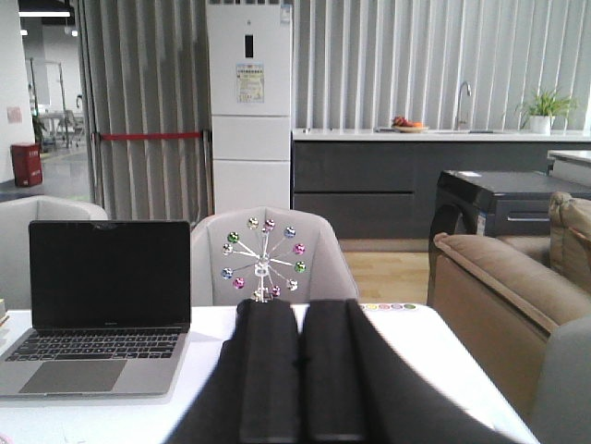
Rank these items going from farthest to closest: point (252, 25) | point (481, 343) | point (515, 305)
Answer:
point (252, 25) → point (481, 343) → point (515, 305)

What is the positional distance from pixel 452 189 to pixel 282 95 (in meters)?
1.557

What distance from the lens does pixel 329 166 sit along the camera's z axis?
139.15 inches

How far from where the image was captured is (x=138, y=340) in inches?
32.81

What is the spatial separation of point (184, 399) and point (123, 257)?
12.34 inches

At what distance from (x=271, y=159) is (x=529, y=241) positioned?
2036 mm

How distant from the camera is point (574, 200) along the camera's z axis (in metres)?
1.554

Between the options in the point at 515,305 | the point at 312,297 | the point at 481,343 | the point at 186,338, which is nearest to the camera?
the point at 186,338

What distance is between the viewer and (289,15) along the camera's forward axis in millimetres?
3161

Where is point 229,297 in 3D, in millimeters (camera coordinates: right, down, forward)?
(-158, 215, 1138)

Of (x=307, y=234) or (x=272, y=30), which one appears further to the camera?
(x=272, y=30)

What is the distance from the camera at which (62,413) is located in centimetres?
65.8

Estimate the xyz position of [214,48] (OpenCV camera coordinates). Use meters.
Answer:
(-0.550, -1.146, 3.225)

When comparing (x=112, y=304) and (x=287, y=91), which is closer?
(x=112, y=304)

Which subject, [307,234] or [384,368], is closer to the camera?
[384,368]

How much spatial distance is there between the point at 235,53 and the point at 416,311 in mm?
2701

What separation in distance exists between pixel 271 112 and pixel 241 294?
2.378 meters

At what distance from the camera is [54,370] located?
2.435 feet

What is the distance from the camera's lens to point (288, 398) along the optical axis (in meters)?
0.083

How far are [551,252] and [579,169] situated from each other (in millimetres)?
730

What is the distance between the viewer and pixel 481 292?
4.868 feet

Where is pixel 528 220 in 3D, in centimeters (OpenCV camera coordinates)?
(94.8, 3.8, 184.0)

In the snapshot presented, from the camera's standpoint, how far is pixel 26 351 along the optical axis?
79.3 centimetres
